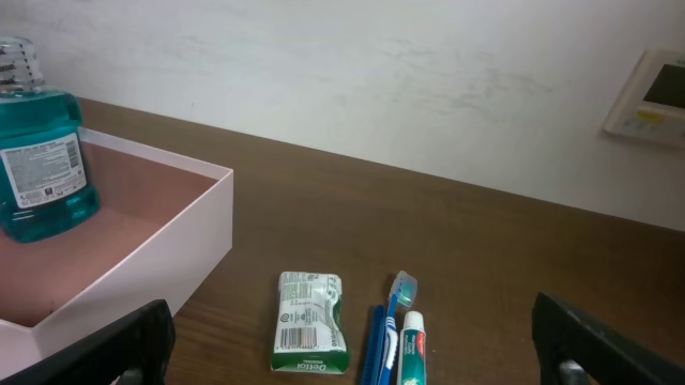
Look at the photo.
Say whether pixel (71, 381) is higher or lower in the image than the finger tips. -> Pixel (71, 381) is lower in the image.
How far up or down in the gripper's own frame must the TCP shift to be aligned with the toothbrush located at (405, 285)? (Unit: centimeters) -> The up/down offset of the toothbrush located at (405, 285) from the tool axis, in the end effector's frame, is 15.5 centimeters down.
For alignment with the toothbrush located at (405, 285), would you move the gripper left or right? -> Right, I think.
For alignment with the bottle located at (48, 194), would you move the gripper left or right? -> Left, I think.
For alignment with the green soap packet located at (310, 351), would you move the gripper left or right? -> Left, I think.
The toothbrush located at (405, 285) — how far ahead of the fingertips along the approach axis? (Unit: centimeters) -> 20.3 centimeters from the fingertips.
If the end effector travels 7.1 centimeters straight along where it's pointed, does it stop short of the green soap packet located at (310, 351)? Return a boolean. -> true
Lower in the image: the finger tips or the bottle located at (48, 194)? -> The finger tips are lower in the image.
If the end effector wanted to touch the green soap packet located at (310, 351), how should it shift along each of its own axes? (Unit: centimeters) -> Shift 2.0 centimeters to the left, 13.0 centimeters down and 10.1 centimeters forward.
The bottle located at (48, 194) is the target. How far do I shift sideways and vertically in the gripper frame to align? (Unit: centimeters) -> To center the bottle located at (48, 194) on the tool axis, the gripper moves 26.5 centimeters to the left and 6.0 centimeters down.
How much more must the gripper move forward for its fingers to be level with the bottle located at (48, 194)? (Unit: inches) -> Close to 8.2 inches.
